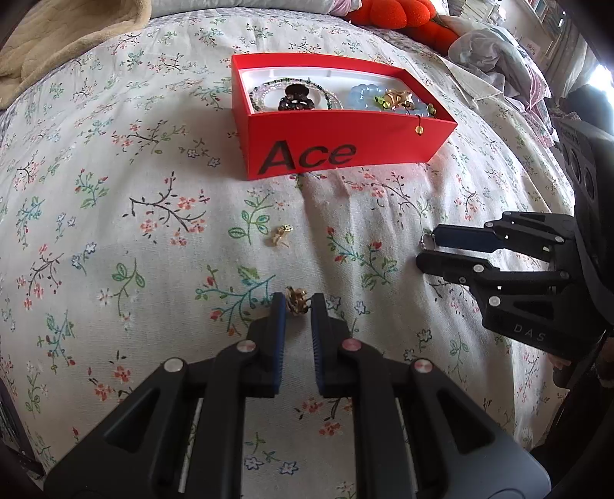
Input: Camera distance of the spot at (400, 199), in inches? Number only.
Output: 6.4
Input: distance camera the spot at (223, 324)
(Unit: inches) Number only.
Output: 4.5
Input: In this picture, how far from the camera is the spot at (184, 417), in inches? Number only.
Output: 2.0
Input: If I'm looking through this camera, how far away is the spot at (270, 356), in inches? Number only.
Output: 2.9
